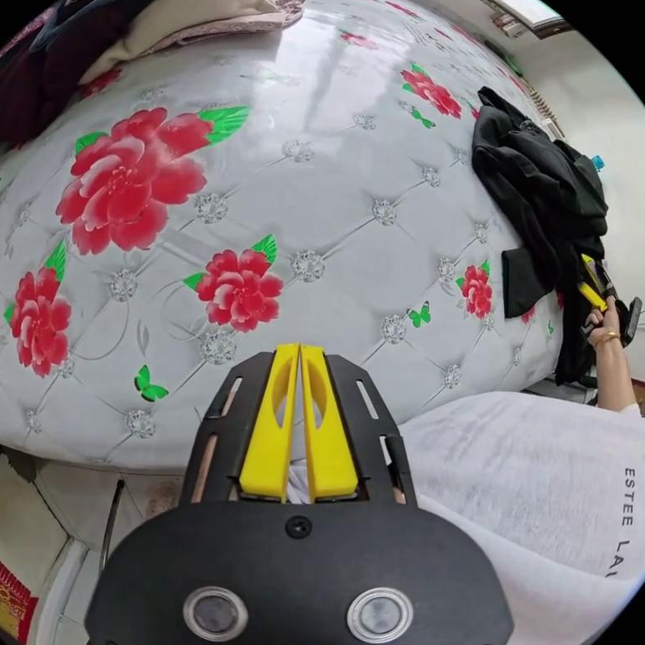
need distance the spot at pixel column 324, row 162 to the spot at pixel column 403, row 387
(in cm) Roughly is fine.
=> The estimated distance from the spot at pixel column 403, row 387 to the spot at pixel column 324, row 162 is 30cm.
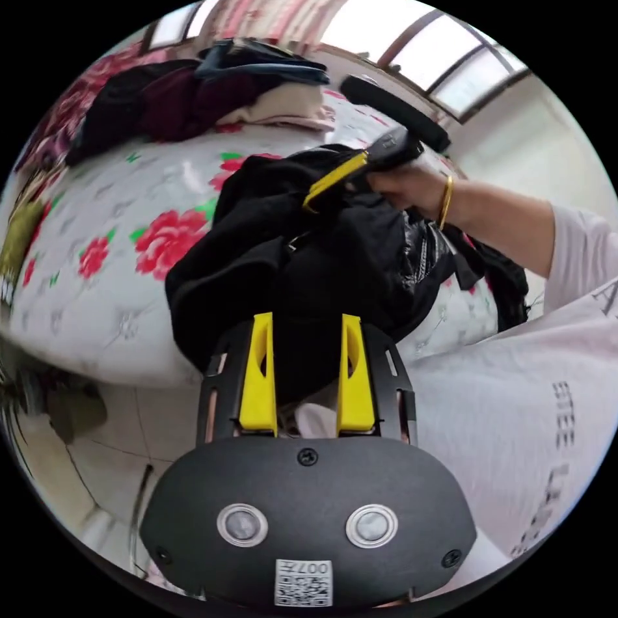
need distance the spot at pixel column 149, row 338 to the spot at pixel column 177, row 228
(in cm) Roughly is fine.
=> The estimated distance from the spot at pixel column 177, row 228 to the spot at pixel column 149, row 338 is 18cm.
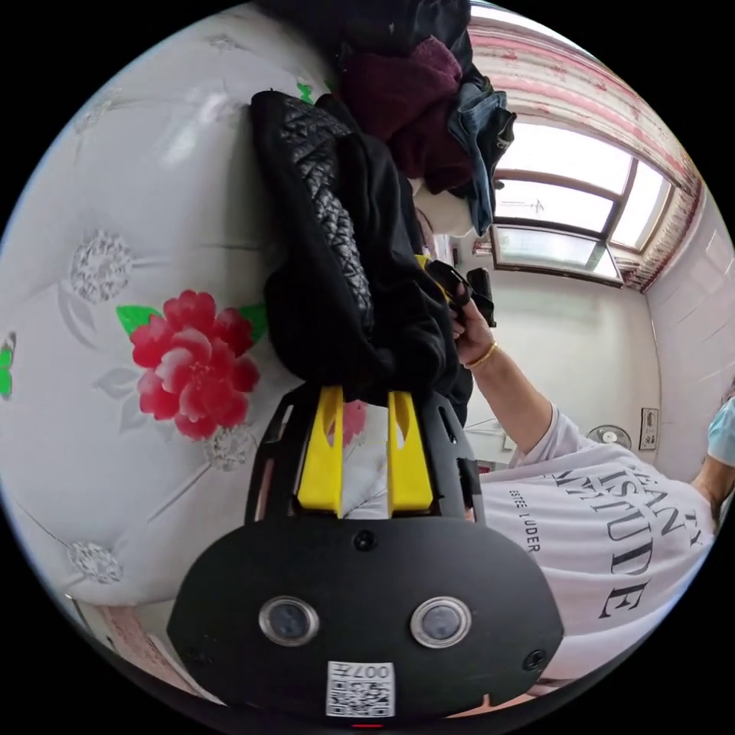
need distance the spot at pixel column 231, row 322 to the spot at pixel column 200, row 467
(in cm) Roughly is fine.
=> The estimated distance from the spot at pixel column 200, row 467 to the spot at pixel column 231, row 322 is 9cm.
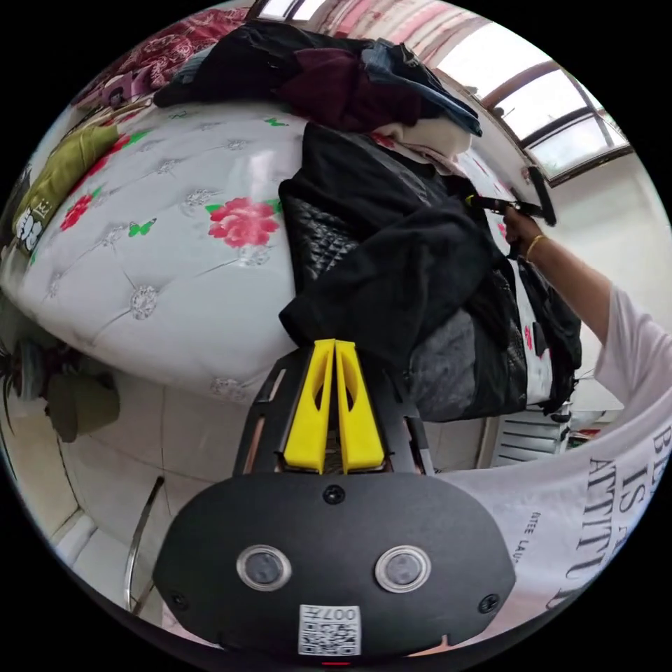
need distance the spot at pixel column 461, row 338 to the spot at pixel column 283, row 204
(in cm) Roughly is fine.
=> The estimated distance from the spot at pixel column 283, row 204 to the spot at pixel column 461, row 338 is 31cm.
